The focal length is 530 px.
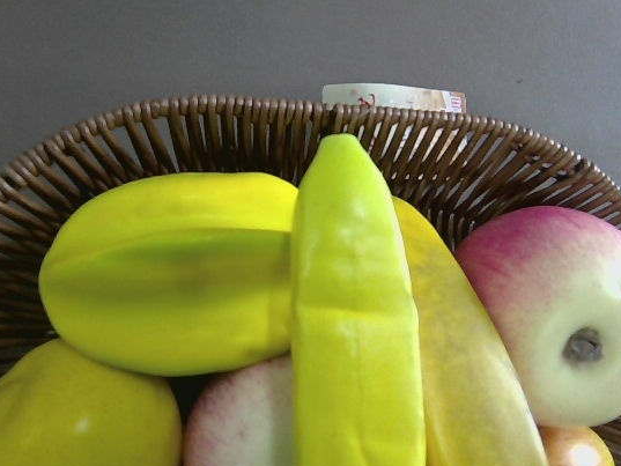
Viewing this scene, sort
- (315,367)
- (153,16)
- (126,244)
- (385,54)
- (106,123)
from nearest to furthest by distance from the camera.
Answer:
(315,367), (126,244), (106,123), (153,16), (385,54)

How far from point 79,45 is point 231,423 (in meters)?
0.170

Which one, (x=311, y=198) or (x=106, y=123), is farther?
(x=106, y=123)

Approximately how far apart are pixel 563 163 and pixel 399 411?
0.140 meters

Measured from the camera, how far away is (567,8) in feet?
0.889

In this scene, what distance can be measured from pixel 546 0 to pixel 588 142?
7.4 cm

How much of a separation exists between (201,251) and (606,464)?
167 millimetres

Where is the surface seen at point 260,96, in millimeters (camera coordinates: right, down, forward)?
(-23, -62, 241)

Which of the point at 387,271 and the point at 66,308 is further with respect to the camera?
the point at 66,308

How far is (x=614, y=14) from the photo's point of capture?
27.6cm

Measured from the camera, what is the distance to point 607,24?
0.275 m

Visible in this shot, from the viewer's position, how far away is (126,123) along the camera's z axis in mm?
187

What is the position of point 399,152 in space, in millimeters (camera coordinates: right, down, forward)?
(36, -33, 219)

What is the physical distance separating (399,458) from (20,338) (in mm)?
154

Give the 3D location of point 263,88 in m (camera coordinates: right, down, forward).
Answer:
(-0.022, -0.066, 0.241)

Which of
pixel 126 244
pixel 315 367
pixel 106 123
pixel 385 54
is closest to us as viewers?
pixel 315 367

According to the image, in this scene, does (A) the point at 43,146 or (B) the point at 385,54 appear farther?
(B) the point at 385,54

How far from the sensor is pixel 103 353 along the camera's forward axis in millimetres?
163

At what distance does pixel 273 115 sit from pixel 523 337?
116 mm

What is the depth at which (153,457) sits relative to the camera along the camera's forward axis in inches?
6.33

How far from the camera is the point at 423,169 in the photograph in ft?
0.741

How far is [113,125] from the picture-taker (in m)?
0.186

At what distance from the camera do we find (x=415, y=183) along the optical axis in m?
0.233
